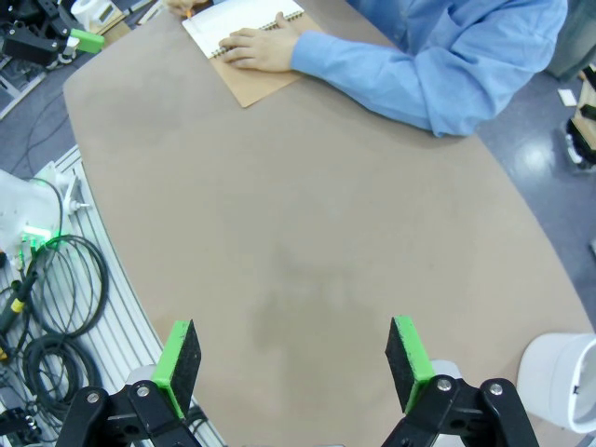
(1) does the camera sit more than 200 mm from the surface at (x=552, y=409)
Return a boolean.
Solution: True
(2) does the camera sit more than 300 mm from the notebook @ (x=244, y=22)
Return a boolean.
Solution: True
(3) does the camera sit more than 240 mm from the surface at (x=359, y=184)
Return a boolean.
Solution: True
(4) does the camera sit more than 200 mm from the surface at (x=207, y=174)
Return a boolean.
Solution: True
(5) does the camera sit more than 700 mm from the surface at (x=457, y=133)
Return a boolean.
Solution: False
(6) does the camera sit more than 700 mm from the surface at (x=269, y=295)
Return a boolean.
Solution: False
